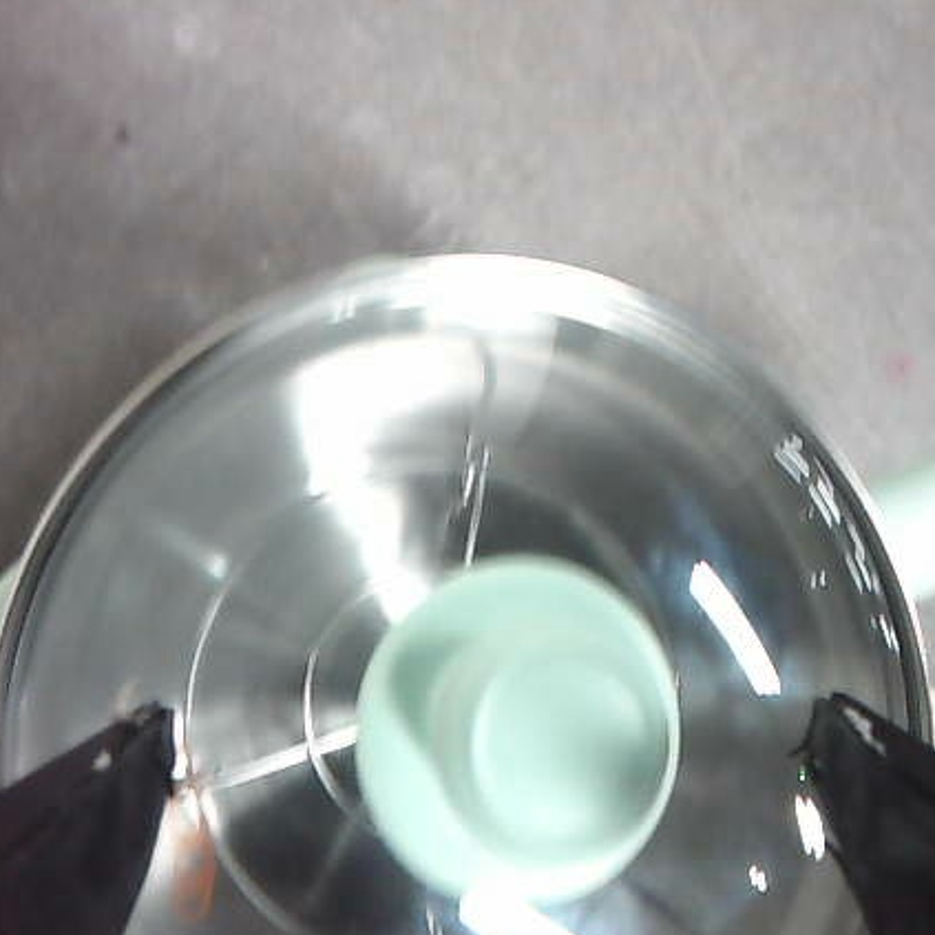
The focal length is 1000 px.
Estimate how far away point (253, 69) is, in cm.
32.7
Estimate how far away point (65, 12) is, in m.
0.318
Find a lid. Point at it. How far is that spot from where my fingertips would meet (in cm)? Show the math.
Where the fingertips would meet: at (504, 730), depth ≈ 12.3 cm
Lid: at (491, 578), depth ≈ 14.7 cm
Forward = object depth - fingertip depth = 14.7 - 12.3 = 2.4 cm
Right of the fingertips ≈ -0.2 cm
Down from the fingertips ≈ -1.7 cm
Total distance = sqrt(forward^2 + right^2 + down^2) = sqrt(2.4^2 + (-0.2)^2 + (-1.7)^2) = 2.9 cm
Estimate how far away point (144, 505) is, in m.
0.171
